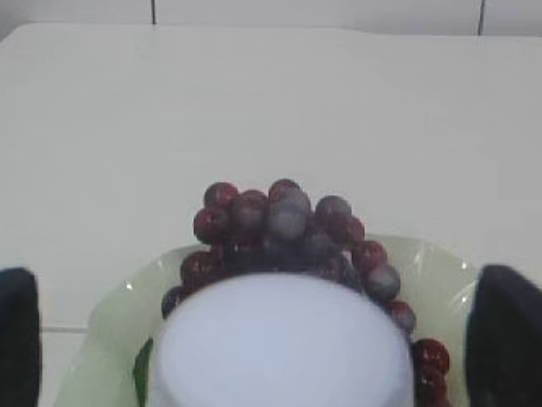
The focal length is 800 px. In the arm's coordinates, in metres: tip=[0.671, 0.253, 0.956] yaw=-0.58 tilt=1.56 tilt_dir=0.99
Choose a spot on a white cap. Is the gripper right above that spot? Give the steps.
White cap: pixel (282, 371)
Where the gripper would land: (252, 341)
Error right in the image ≈ 0.004 m
Error up in the image ≈ -0.006 m
Image right, in the arm's axes = (cos(yaw), sin(yaw)) = (cos(-0.58), sin(-0.58)) = (0.836, -0.548)
Image up, in the arm's axes = (-sin(yaw), cos(yaw)) = (0.548, 0.836)
Move = error right × image right + error up × image up = 0.004 × (0.836, -0.548) + (-0.006) × (0.548, 0.836) = (0.000, -0.007) m
New position = tip + move = (0.671, 0.253) + (0.000, -0.007) = (0.671, 0.246) m
Distance to move = √(0.000² + (-0.007)²) = 0.007 m
Lined up (within 0.02 m)? 0.007 < 0.02, so yes
